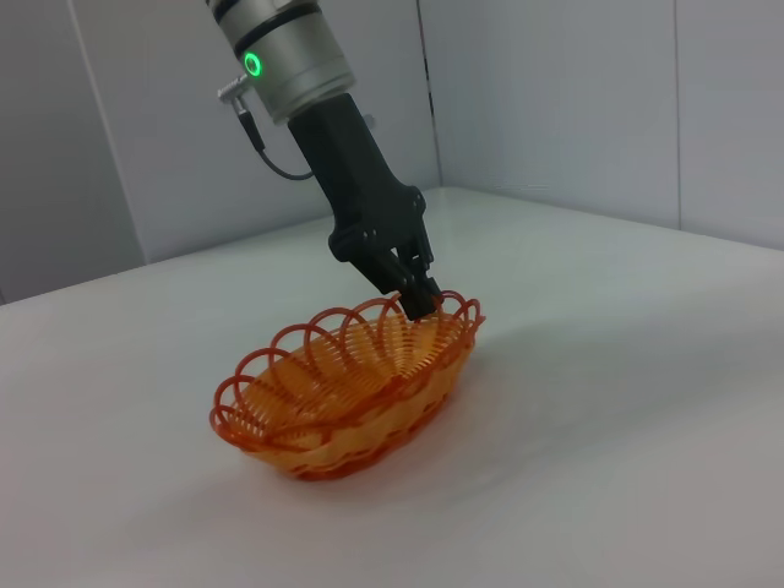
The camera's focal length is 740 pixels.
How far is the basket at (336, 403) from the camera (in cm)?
41.1
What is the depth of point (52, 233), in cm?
92.6
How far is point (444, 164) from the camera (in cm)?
98.7
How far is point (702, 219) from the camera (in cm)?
63.4
